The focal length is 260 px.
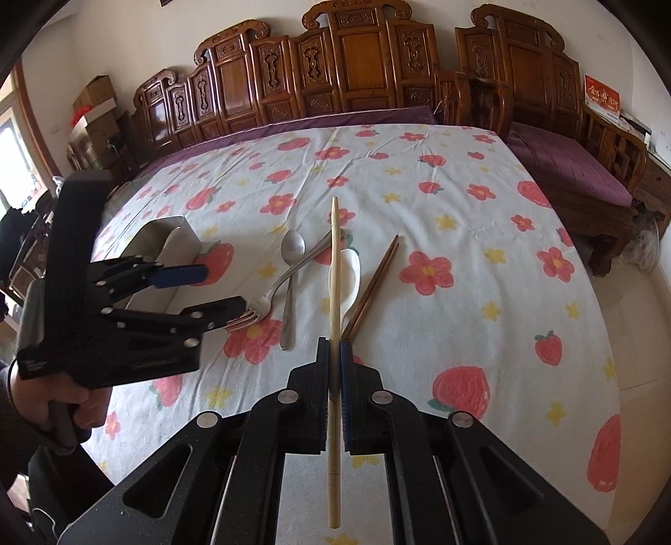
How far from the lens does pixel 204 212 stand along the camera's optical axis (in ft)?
1.364

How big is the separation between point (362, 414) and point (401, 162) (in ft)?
1.387

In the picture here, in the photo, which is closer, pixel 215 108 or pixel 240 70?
pixel 240 70

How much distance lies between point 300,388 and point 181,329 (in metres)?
0.089

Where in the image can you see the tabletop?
(482,218)

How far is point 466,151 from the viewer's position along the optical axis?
16.03 inches

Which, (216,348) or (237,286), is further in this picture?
(237,286)

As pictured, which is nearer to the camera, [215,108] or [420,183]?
[420,183]

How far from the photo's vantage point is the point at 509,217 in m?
0.278

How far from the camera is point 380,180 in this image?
1.218 feet

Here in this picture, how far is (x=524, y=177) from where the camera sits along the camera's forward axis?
0.335m

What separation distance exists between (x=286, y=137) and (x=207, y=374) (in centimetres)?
59.3

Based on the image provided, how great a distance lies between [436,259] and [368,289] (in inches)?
3.22

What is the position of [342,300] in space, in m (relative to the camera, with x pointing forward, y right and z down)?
(0.240, 0.008, 0.017)

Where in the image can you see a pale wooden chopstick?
(334, 294)

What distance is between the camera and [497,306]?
0.209 meters

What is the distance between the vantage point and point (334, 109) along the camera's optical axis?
3.452 feet

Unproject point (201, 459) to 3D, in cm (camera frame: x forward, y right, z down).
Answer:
(4.9, -3.4, 4.6)

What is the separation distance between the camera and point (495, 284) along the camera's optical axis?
224 millimetres
